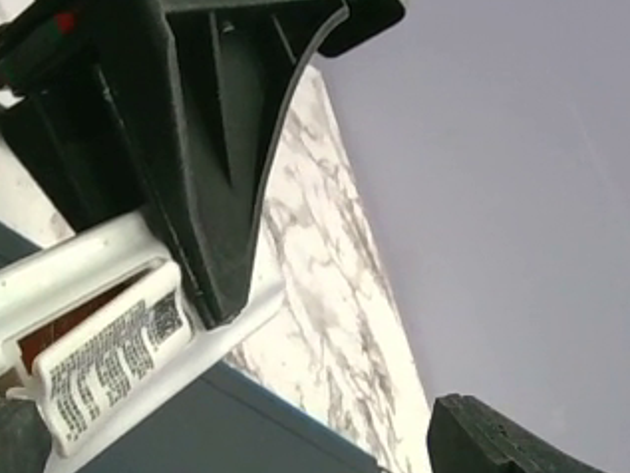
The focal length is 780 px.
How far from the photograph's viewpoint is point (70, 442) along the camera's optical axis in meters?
0.163

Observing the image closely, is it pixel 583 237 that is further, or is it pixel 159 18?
pixel 583 237

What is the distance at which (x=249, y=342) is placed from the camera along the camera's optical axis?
58.5 centimetres

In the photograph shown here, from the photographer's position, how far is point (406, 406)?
0.751 meters

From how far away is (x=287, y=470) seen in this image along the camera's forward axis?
1.575 feet

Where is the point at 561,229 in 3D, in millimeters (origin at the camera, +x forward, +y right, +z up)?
(764, 234, 5)

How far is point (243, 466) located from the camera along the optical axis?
44.7 centimetres

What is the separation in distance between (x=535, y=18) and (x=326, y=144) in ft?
0.813

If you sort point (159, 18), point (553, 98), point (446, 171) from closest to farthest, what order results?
point (159, 18)
point (553, 98)
point (446, 171)

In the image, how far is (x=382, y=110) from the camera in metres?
0.920

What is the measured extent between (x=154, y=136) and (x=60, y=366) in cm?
6.5

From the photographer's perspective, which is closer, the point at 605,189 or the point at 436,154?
the point at 605,189

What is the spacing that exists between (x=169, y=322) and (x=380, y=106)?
0.754 meters

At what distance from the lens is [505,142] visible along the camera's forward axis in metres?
0.820

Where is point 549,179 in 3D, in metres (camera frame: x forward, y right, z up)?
(0.783, 0.227, 0.054)

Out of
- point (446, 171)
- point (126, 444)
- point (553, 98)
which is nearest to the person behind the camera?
point (126, 444)

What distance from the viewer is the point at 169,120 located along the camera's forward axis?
0.194 m

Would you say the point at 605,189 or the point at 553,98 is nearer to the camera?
the point at 605,189

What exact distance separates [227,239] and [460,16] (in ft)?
2.415

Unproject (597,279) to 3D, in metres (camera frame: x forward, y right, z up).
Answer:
(0.733, 0.259, -0.040)

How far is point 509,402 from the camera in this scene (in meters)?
0.755

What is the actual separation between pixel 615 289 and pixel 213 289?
598 mm

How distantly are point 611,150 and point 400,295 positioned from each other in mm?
253
